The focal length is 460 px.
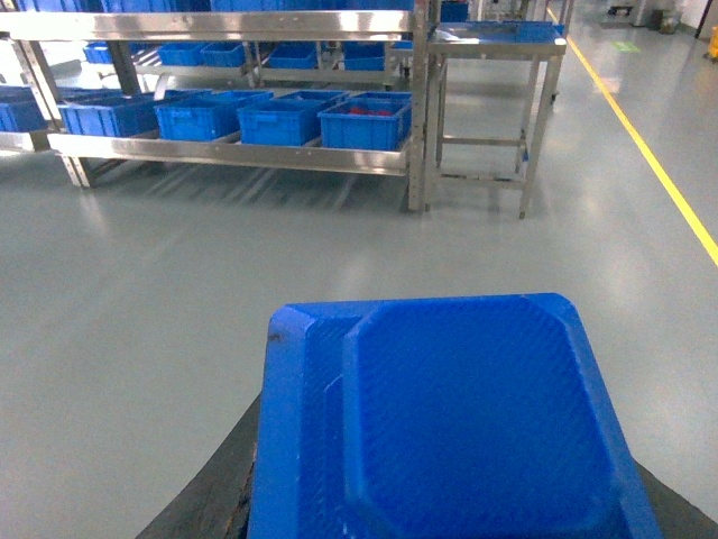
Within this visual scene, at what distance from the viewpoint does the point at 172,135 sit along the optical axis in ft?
7.33

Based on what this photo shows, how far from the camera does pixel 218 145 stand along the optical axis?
2.14 metres

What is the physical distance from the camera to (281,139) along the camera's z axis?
6.961 feet

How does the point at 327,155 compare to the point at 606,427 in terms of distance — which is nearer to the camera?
the point at 606,427

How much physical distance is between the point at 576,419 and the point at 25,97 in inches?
127.51

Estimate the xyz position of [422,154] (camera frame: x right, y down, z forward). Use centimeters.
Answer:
(25.3, -60.9, 216.6)

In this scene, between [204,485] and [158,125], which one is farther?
[158,125]

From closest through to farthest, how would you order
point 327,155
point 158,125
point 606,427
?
point 606,427 < point 327,155 < point 158,125

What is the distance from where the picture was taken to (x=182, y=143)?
7.113ft

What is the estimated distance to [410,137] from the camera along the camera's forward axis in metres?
2.22

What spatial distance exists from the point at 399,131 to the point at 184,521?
2.15m

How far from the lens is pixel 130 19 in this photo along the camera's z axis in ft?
6.16

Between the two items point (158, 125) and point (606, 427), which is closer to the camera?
point (606, 427)

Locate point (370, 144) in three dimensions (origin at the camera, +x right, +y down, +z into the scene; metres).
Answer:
(0.006, -0.609, 2.008)

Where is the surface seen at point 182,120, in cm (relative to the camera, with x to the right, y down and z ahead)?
(-91.1, -78.5, 219.7)

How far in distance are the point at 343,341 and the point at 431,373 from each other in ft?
0.04

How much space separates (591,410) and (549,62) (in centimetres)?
205.7

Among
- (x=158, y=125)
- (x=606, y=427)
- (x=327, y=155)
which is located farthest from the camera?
(x=158, y=125)

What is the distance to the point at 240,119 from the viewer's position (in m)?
2.11

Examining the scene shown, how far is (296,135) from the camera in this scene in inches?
82.51

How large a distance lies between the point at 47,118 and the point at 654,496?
3.00 metres

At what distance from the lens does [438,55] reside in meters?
1.88

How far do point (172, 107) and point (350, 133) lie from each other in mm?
906
